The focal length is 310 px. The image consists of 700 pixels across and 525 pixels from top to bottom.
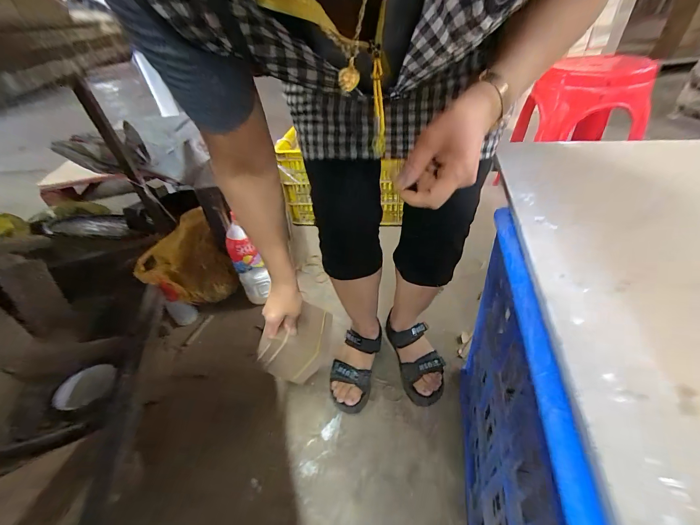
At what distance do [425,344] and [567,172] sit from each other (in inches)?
17.67

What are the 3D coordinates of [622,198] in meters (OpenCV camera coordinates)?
(0.431, -0.101, 0.492)

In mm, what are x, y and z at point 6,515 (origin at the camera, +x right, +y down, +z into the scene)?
(-581, 428, 526)

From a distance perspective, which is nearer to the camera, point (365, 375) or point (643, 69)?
point (365, 375)

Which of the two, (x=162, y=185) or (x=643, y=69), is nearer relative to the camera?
(x=643, y=69)

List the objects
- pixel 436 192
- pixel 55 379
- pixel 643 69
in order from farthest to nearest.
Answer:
pixel 643 69 → pixel 55 379 → pixel 436 192

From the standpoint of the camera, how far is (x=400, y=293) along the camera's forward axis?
2.159ft

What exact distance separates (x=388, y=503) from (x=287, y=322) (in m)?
0.364

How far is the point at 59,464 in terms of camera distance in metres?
0.550

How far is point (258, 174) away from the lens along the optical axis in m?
0.405

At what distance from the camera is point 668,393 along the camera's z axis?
0.224m

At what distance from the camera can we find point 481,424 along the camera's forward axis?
0.501 m

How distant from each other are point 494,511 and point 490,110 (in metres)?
0.476

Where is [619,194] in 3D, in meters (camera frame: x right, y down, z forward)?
(0.431, -0.108, 0.497)

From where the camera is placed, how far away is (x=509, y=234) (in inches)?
15.97

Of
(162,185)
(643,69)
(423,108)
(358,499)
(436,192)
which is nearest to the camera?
(436,192)

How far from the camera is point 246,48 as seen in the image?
9.51 inches

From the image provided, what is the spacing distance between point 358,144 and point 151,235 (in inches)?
39.80

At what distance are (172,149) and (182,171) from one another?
0.078 meters

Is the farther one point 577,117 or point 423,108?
point 577,117

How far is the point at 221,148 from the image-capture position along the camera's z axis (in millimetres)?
373

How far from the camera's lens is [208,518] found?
1.771ft

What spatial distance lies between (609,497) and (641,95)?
1137 mm
